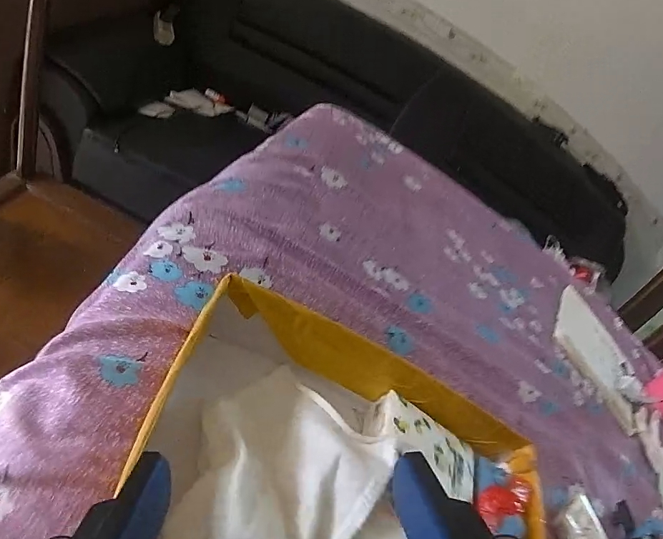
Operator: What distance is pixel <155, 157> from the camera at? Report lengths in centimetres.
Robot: 93.2 cm
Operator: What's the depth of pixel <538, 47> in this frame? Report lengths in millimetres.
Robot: 1342 mm
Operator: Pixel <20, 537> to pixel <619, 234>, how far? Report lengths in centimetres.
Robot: 183.4 cm
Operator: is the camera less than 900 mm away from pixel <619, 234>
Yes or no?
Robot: no
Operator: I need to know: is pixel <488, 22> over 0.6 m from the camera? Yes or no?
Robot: yes
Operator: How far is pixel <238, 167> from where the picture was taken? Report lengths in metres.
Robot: 0.372 m
